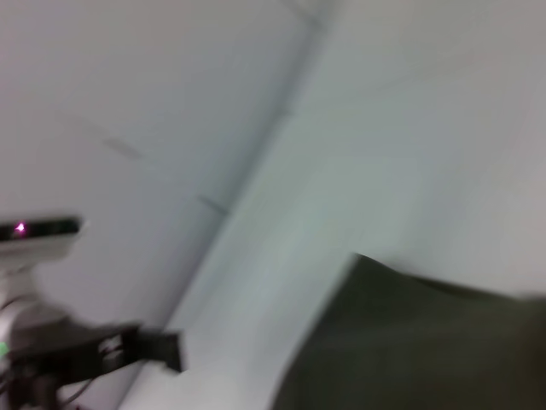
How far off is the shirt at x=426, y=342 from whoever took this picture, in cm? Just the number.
38.4
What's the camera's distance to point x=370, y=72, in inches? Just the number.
28.5
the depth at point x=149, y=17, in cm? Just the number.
85.9
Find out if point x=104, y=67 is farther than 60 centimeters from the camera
Yep
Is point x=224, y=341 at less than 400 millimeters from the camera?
Nope
